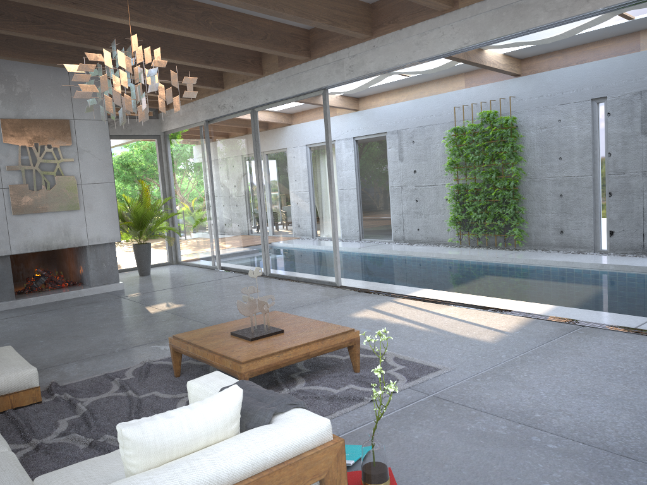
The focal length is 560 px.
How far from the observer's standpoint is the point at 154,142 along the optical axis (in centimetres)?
1145

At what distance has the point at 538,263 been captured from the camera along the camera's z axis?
893 cm

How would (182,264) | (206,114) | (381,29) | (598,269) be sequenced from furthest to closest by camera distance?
(182,264)
(206,114)
(598,269)
(381,29)

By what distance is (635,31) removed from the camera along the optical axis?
27.5 feet

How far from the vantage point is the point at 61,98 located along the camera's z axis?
831 cm

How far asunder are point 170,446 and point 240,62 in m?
7.04

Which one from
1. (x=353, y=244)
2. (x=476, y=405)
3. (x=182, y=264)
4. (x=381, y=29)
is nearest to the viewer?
(x=476, y=405)

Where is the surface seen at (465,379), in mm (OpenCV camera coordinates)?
(1026, 985, 4034)

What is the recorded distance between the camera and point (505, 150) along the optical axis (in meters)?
9.88

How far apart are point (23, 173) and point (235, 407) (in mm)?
7187

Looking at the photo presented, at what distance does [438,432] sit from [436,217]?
8749 millimetres

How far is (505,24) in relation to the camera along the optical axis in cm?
531

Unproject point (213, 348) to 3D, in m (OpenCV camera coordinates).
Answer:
(-0.78, 0.75, 4.00)

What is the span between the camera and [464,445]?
3.03m

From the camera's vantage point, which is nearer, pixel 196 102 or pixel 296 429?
pixel 296 429

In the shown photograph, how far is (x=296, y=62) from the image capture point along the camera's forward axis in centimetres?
777

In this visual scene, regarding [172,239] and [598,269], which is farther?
[172,239]

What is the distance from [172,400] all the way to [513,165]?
312 inches

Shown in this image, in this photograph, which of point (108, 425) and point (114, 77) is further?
point (108, 425)

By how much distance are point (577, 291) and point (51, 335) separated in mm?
6159

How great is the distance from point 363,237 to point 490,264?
4.68 metres

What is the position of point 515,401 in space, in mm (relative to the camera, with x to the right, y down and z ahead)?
(1220, 1011, 3564)

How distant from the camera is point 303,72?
25.3 feet
